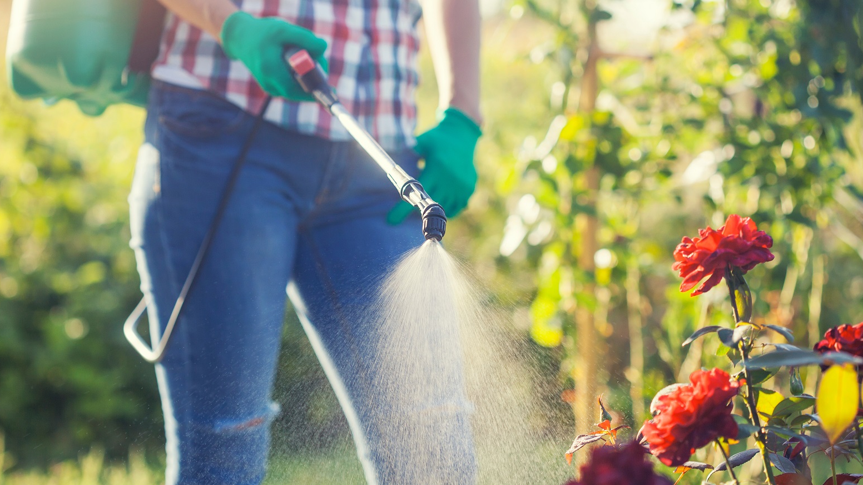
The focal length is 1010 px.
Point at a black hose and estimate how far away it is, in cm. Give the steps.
Position in the image: (211, 229)
Edge pixels: (155, 361), (267, 95)
Span in the image = √((267 - 155)² + (361 - 95)²) = 289 px
Actual span ≈ 35.5 cm
Distance = focal length · actual span / span in the image = 1010 · 35.5 / 289 = 124.1 cm
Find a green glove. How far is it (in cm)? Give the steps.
Position in the image: (445, 164)
Edge pixels: (397, 223), (465, 114)
Span in the image = √((465 - 397)² + (223 - 114)²) = 128 px
Actual span ≈ 18.1 cm
Distance = focal length · actual span / span in the image = 1010 · 18.1 / 128 = 142.8 cm
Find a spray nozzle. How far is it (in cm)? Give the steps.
Position in the image: (425, 209)
Edge pixels: (402, 171), (442, 236)
Span in the image = √((442 - 402)² + (236 - 171)²) = 76 px
Actual span ≈ 8.0 cm
Distance = focal length · actual span / span in the image = 1010 · 8.0 / 76 = 106.3 cm
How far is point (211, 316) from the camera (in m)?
1.230
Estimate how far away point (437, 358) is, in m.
1.300
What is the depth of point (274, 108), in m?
1.288
